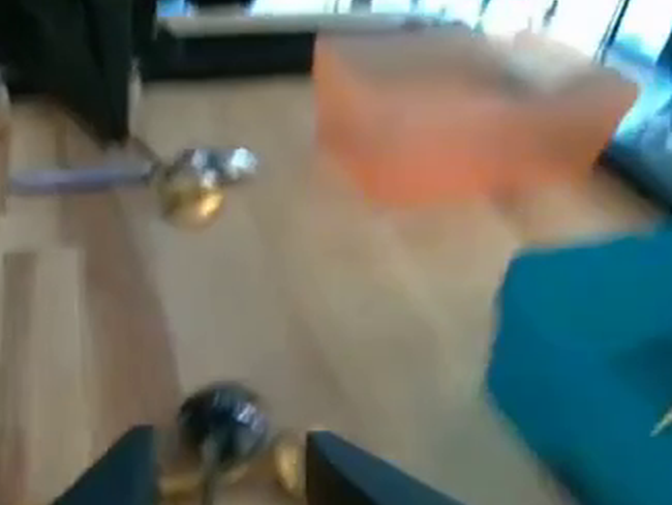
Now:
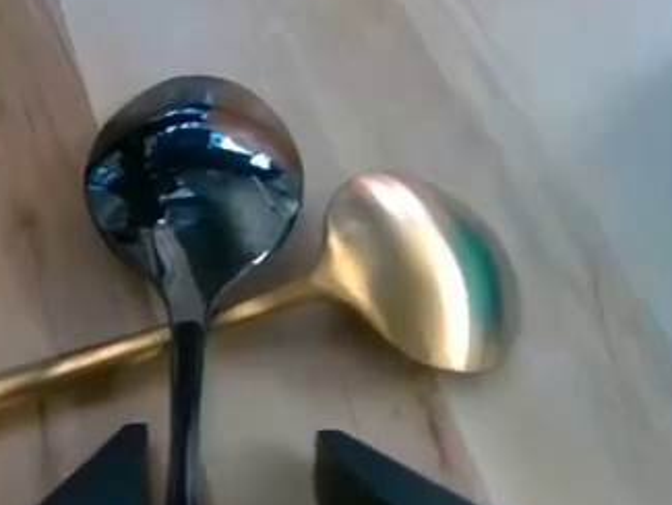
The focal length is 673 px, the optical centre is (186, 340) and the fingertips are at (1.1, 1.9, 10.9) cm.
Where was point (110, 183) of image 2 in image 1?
[189, 417]
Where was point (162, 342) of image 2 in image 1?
[201, 484]
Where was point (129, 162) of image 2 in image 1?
[196, 411]
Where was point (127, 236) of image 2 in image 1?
[195, 441]
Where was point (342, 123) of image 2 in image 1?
[290, 406]
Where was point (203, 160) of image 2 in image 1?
[229, 415]
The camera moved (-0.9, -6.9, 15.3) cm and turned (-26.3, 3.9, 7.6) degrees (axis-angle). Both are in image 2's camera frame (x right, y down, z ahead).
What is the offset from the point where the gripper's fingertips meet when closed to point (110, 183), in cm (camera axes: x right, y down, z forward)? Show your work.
Same point in image 1: (189, 417)
Lens distortion: small
Corrected for the turn = (189, 417) rotated by (26.3, -3.9, -7.6) degrees = (130, 101)
Parallax in y = 101 - 183 = -82 px
Pixels from centre = 101 - 340 = -239 px
Depth = (focal length × move down - pixels from centre × move ahead) / parallax = (673 × (-6.9) - (-239) × 15.3) / (-82) = (-4643.7 - (-3656.7)) / (-82) = -987 / (-82) = 12.0 cm
Right of the camera = (x - centre x) × depth / focal length = (110 - 186) × 12.0 / 673 = -1.4 cm
Down from the camera = (y - centre y) × depth / focal length = (183 - 340) × 12.0 / 673 = -2.8 cm
Offset = (right, down, depth) - fingertips = (-1.4, -2.8, 12.0) - (1.1, 1.9, 10.9) = (-2.5, -4.7, 1.1) cm
Would closing now pinch that exact spot? no
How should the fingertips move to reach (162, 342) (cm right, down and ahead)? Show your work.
Same point in image 1: (201, 484)
Lens distortion: small
Corrected for the turn = (201, 484) rotated by (26.3, -3.9, -7.6) degrees = (153, 170)
Parallax in y = 170 - 342 = -172 px
Pixels from centre = 170 - 340 = -170 px
Depth = (focal length × move down - pixels from centre × move ahead) / parallax = (673 × (-6.9) - (-170) × 15.3) / (-172) = (-4643.7 - (-2601)) / (-172) = -2042.7 / (-172) = 11.9 cm
Right of the camera = (x - centre x) × depth / focal length = (162 - 186) × 11.9 / 673 = -0.4 cm
Down from the camera = (y - centre y) × depth / focal length = (342 - 340) × 11.9 / 673 = 0.0 cm
Offset = (right, down, depth) - fingertips = (-0.4, 0.0, 11.9) - (1.1, 1.9, 10.9) = (-1.5, -1.9, 1.0) cm
Would closing now pinch that exact spot? no
